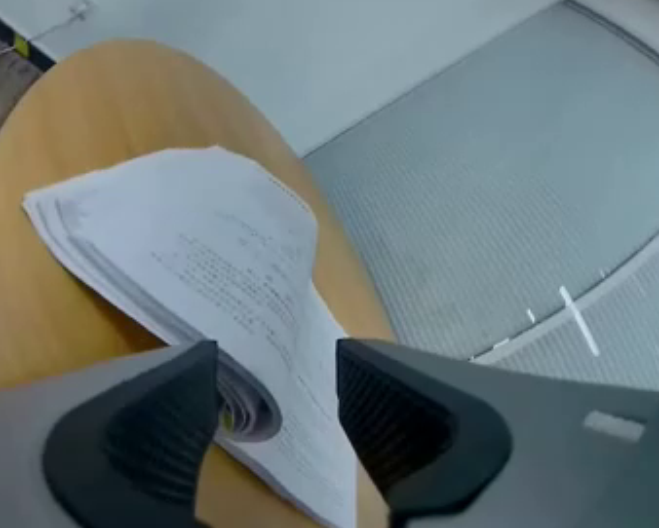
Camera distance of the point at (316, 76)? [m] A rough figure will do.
1.27 meters
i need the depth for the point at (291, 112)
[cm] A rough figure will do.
139 centimeters
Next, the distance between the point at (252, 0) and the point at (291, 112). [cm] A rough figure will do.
60 centimeters
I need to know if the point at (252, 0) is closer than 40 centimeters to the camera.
No
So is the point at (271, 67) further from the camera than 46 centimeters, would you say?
Yes
